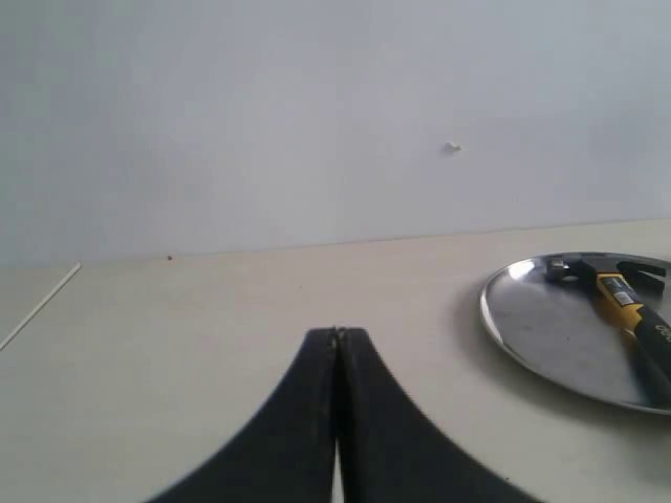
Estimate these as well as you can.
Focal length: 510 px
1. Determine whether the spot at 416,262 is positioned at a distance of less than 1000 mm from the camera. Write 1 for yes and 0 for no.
1
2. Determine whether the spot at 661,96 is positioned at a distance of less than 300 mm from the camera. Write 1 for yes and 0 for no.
0
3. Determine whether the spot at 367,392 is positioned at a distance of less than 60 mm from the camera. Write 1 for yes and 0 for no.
0
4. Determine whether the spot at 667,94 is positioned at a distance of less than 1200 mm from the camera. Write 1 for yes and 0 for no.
1
